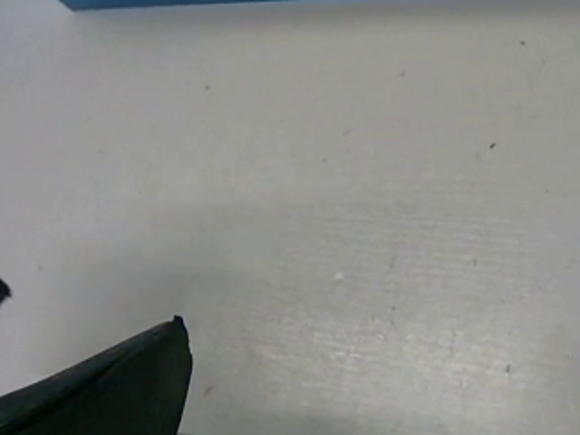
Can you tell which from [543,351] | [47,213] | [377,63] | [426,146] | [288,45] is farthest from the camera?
[47,213]

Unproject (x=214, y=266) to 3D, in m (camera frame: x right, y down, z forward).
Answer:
(-0.038, 0.026, 0.375)

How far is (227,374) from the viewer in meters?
0.345

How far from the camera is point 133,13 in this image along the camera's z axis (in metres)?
0.493

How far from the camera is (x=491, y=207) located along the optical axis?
0.309 m

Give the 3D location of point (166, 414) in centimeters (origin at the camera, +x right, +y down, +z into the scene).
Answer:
(-2.4, 3.8, 14.1)

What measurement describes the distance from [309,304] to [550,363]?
0.386 feet

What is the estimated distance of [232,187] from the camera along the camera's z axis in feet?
1.281

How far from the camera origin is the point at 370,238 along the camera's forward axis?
0.334m

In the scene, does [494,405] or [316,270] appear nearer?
[494,405]

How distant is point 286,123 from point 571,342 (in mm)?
194

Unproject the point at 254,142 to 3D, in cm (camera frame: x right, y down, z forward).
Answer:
(-1.8, -4.0, 39.5)

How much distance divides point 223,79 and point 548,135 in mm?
198

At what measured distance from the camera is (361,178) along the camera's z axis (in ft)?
1.149

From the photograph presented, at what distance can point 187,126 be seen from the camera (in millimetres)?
426

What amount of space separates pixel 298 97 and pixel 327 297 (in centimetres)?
11.8

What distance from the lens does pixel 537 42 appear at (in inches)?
12.97

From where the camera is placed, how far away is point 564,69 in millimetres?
317

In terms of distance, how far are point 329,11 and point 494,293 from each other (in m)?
0.197

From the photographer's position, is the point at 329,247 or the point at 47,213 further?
the point at 47,213

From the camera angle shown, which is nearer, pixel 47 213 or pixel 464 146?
pixel 464 146

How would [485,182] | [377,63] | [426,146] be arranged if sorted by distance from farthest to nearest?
1. [377,63]
2. [426,146]
3. [485,182]

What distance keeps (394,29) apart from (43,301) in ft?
0.817
